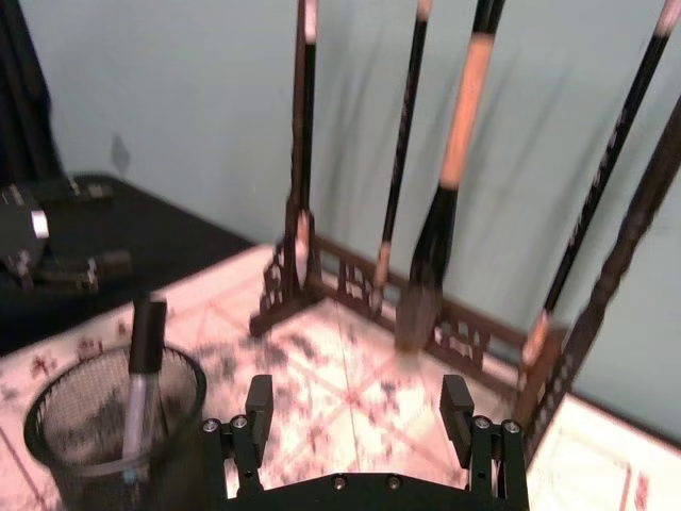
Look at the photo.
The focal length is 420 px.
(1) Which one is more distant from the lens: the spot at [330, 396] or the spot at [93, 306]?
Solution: the spot at [93, 306]
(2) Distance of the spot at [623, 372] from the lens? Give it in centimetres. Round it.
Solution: 36 cm
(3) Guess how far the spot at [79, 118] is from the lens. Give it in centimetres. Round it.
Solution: 85 cm
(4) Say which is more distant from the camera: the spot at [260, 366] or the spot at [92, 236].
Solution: the spot at [92, 236]
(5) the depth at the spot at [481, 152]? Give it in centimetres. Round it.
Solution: 38 cm
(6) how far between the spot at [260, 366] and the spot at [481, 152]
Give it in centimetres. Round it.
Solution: 30 cm
